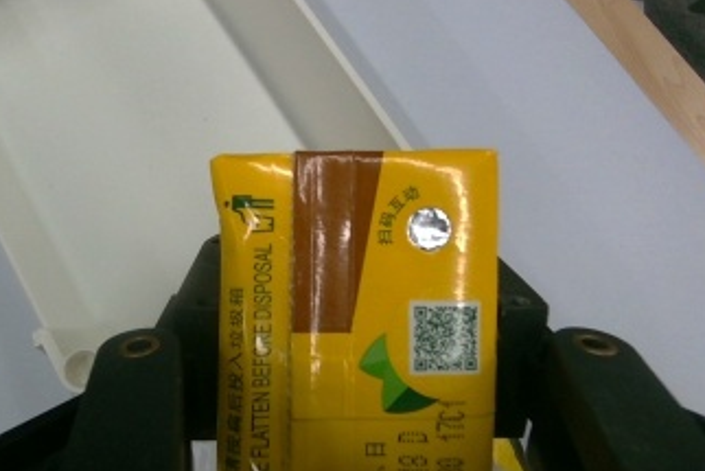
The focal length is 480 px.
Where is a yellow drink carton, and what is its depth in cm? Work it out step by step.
Position in the image: (357, 318)
Endpoints: (220, 331), (495, 331)
Size in the image = 495 − 220 = 275 px
True size ≈ 4.3 cm
Depth = focal length × true size / size in the image = 480 × 4.3 / 275 = 7.5 cm
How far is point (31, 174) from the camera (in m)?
0.30
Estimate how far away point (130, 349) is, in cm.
7.1
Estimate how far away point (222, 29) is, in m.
0.34
